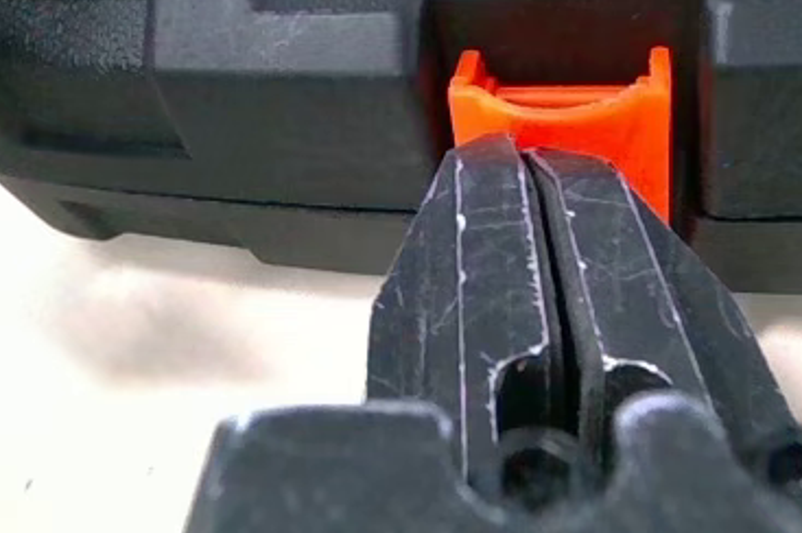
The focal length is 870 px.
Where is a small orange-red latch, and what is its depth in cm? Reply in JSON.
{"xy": [553, 108], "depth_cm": 10.9}
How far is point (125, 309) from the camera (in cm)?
15.9
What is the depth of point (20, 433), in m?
0.145
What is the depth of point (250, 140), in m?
0.122
